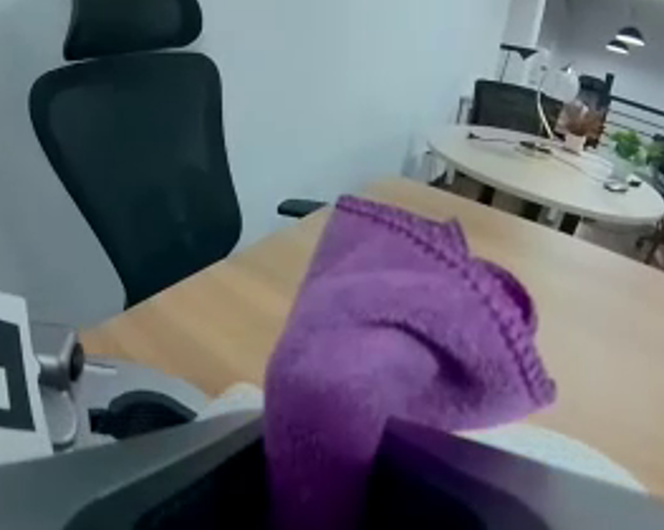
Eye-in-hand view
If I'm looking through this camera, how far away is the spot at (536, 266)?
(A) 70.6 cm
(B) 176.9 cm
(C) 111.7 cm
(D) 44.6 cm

A

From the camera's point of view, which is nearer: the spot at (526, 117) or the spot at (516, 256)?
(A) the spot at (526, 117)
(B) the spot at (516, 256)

B

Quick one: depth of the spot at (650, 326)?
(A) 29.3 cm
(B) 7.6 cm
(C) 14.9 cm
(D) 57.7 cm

D

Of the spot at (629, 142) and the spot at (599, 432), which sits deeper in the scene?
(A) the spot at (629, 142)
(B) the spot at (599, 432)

A

